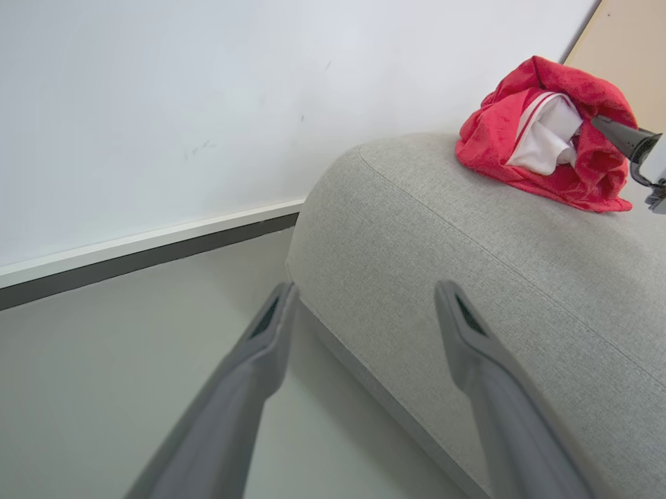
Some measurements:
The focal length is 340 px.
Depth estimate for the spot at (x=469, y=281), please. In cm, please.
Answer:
32.1 cm
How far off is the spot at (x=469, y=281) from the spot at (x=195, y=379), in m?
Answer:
0.386 m
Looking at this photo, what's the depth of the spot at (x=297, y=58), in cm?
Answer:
55.1 cm
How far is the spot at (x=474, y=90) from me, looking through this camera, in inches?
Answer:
39.5 in
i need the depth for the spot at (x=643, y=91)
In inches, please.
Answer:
43.4 in
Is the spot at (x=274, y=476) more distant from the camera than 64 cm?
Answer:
no
